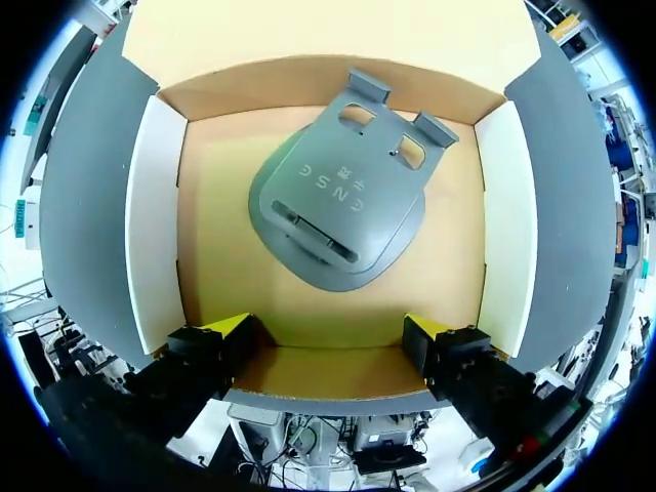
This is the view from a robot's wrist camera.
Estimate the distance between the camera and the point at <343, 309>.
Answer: 0.107m.
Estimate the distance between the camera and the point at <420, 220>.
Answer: 0.101m.
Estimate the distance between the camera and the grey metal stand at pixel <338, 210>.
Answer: 0.082m.
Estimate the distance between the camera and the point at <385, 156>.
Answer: 0.081m.
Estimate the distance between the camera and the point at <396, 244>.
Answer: 0.099m.
